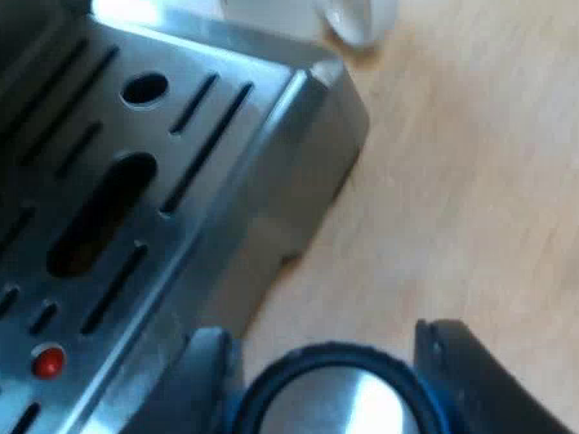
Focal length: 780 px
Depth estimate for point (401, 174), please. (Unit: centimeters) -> 34.0 centimeters from the camera.
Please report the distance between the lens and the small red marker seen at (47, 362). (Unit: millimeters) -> I'd say 246 millimeters.
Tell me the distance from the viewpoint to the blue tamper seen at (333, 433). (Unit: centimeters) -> It's about 8.8 centimeters away.
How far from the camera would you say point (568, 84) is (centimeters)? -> Roughly 35.6 centimeters.
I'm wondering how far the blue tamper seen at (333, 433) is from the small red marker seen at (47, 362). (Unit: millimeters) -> Straight line: 179 millimeters.
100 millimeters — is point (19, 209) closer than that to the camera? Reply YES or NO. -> NO
